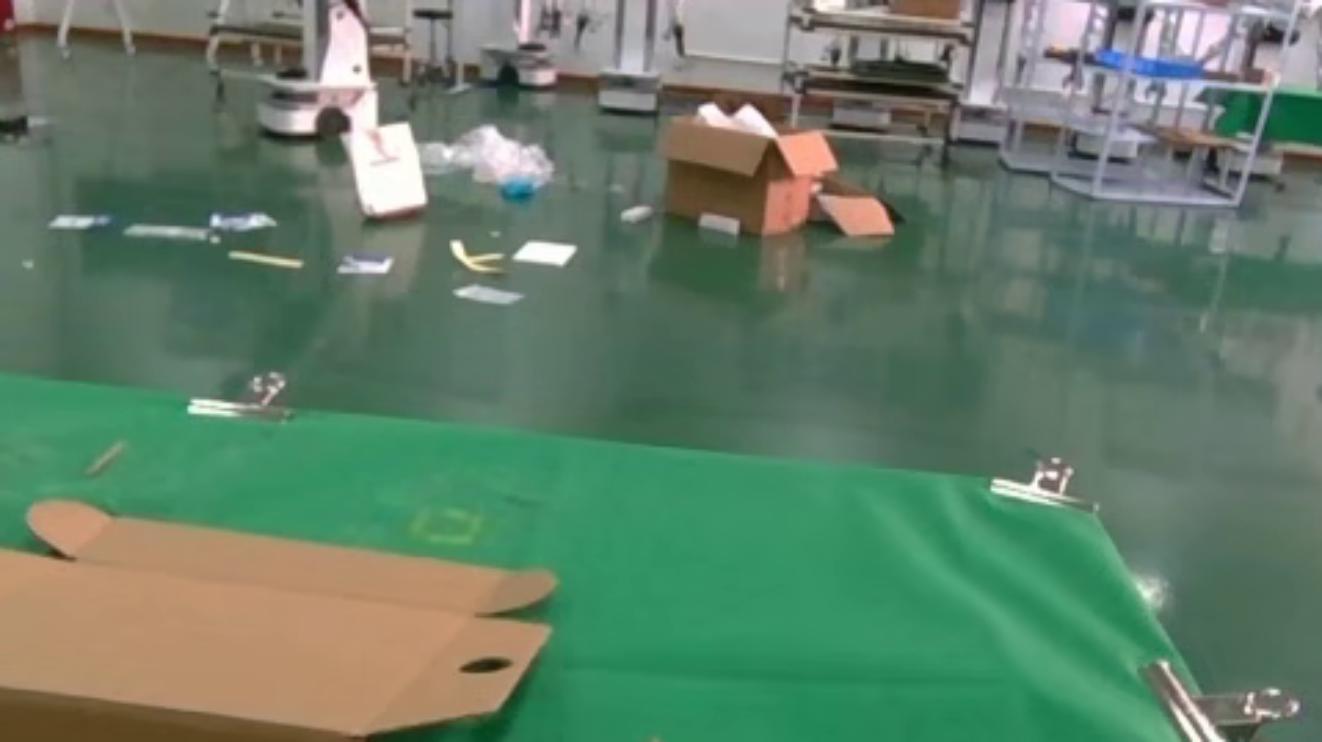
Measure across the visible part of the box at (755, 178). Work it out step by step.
Physical size ≈ 59.0 cm
Endpoints: (668, 168), (813, 186)
Size in pixels = √((813 − 668)² + (186 − 168)²) = 146 px
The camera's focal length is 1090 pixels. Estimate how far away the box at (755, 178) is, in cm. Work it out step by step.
Distance from the camera = focal length × physical size / size in pixels = 1090 × 59.0 / 146 = 440.5 cm
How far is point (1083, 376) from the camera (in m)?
3.148
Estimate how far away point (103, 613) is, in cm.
52.2
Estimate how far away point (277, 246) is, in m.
3.696
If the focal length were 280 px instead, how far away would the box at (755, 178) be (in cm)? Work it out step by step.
Distance from the camera = focal length × physical size / size in pixels = 280 × 59.0 / 146 = 113.2 cm
